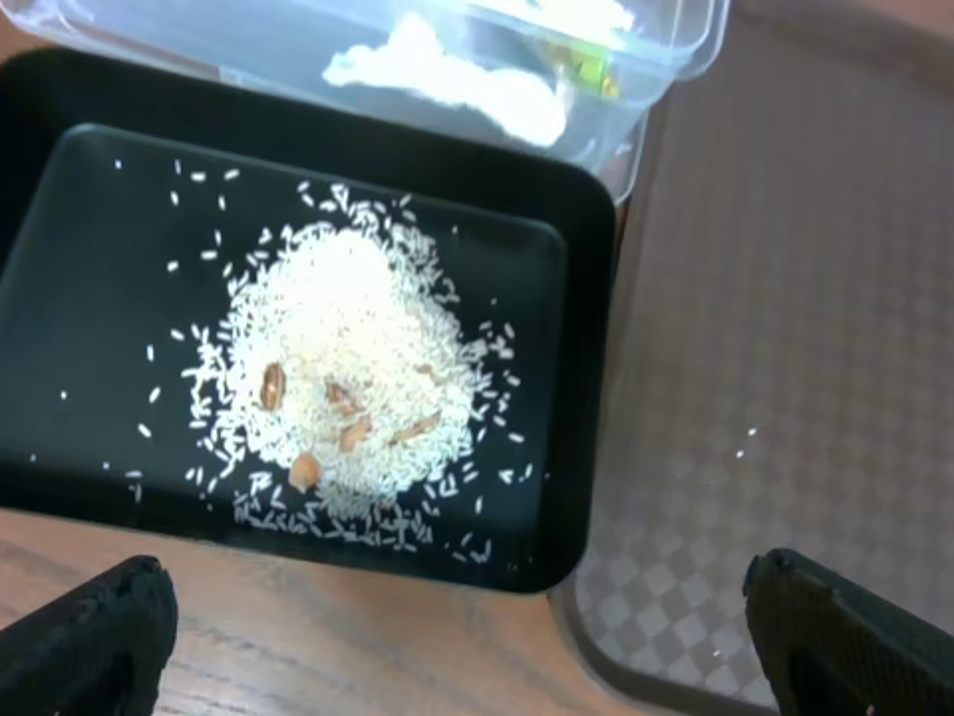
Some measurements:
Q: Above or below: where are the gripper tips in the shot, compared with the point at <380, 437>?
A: below
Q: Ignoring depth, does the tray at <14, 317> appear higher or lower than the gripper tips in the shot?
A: higher
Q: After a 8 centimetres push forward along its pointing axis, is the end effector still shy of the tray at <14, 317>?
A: yes
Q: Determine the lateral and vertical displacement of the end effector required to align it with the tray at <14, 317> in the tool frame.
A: 7.5 inches left, 1.3 inches down
